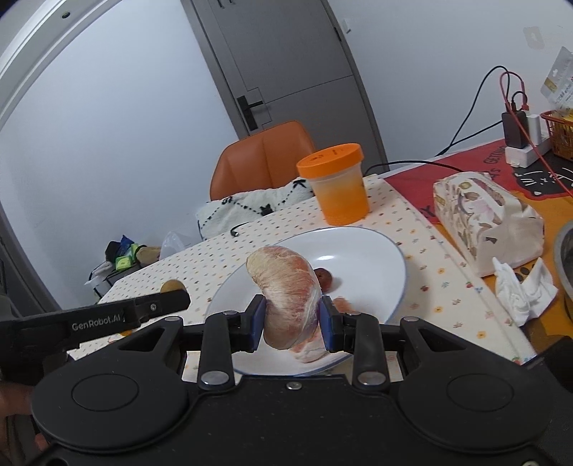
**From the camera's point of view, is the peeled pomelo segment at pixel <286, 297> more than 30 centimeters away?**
no

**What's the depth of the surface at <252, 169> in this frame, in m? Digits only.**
1.008

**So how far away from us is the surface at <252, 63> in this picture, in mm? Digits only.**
1433

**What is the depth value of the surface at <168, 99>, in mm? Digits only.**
1474

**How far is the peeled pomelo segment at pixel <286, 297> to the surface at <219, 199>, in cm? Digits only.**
93.9

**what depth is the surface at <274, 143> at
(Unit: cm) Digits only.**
95.4

